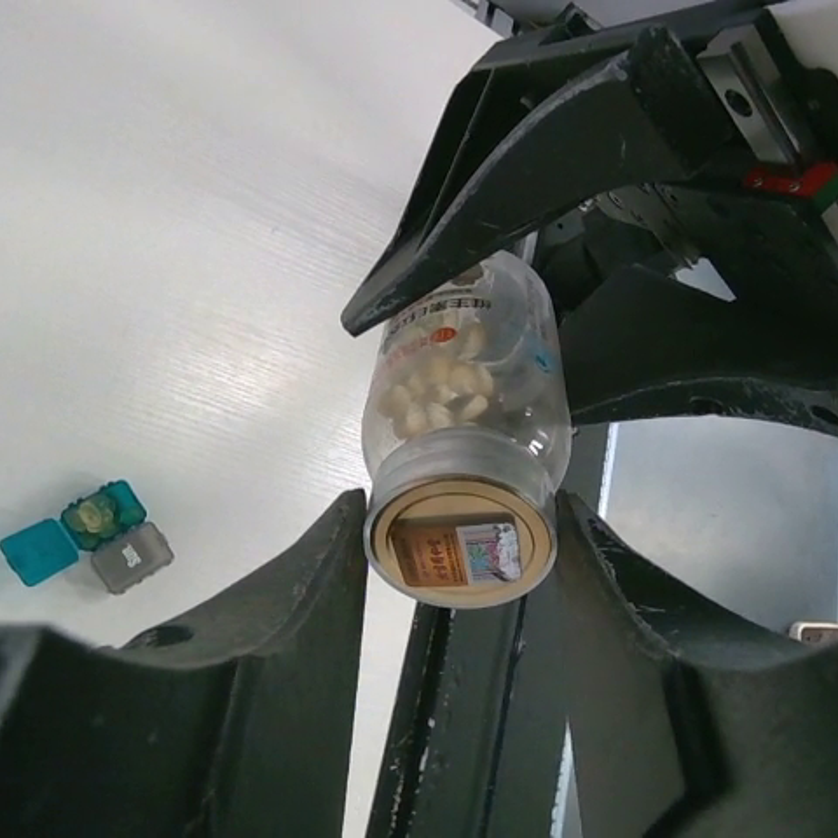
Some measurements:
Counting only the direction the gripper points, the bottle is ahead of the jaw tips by 1.7 cm.
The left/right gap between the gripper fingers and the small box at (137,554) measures 19.3 cm left.
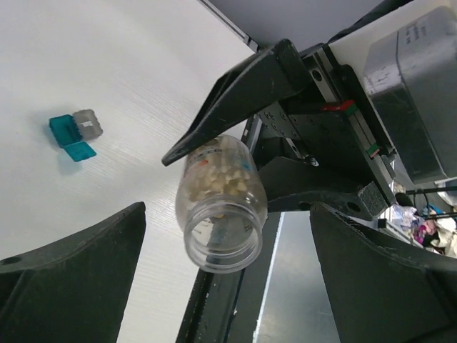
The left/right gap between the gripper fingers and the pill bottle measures 0.3 cm left.
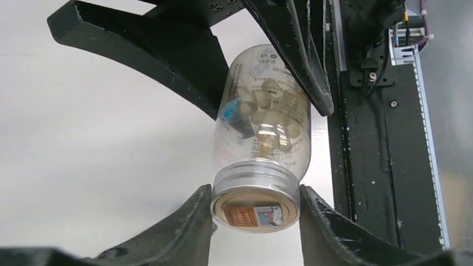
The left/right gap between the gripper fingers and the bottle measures 0.2 cm right.
